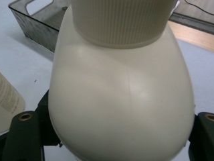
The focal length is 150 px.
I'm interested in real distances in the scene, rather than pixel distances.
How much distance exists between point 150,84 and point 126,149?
2.9 centimetres

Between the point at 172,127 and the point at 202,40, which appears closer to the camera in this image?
the point at 172,127

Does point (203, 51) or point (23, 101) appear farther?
point (203, 51)

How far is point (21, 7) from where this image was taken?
29.5 cm

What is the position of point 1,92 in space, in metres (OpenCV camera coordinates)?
(-0.138, 0.015, 0.179)

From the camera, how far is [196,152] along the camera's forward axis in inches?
2.91

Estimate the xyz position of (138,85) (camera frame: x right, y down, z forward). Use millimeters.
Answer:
(13, 2, 63)

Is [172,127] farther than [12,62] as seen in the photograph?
No

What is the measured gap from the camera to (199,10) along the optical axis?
61.51 inches

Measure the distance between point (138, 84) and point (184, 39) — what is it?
38.7 centimetres

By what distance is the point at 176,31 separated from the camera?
40.2cm

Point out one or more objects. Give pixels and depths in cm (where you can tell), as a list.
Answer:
- cream pump bottle (121,100): 6.0 cm
- dark mesh basket (34,23)

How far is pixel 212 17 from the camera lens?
1.50 m

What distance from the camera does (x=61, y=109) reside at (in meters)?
0.06

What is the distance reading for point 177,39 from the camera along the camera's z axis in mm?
354

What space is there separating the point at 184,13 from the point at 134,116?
1.79 meters

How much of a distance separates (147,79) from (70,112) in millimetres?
36

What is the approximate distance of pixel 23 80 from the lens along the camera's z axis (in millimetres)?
270
